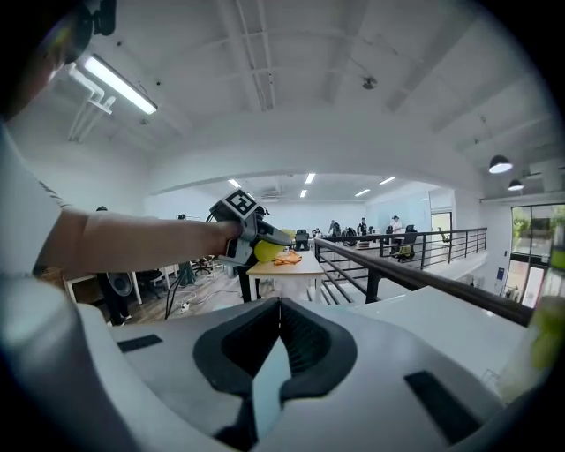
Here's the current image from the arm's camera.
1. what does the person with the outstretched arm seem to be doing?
they seem to be using a hand-held gripper to handle something at a table.
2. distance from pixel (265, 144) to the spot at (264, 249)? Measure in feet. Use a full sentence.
The real-world distance between pixel (265, 144) and the spot at (264, 249) is approximately 7.4ft.
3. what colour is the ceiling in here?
the ceiling is white.
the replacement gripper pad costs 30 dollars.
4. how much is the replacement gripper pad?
30 dollars
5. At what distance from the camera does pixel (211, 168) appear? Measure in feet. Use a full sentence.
Relative to the camera, pixel (211, 168) sits at a depth of 6.8ft.
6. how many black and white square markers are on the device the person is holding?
just one
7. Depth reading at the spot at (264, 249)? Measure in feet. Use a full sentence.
Seen from the camera, the spot at (264, 249) lies at a depth of 1.0ft.
